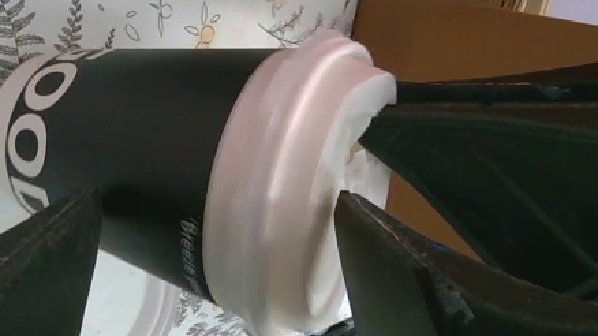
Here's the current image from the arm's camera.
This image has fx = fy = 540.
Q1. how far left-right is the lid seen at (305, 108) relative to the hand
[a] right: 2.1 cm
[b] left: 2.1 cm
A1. a

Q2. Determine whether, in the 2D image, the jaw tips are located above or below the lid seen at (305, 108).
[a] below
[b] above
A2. a

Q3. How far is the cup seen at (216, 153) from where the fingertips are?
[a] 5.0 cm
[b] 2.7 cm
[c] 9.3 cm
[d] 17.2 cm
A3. b

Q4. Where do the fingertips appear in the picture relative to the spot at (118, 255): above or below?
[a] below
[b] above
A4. b

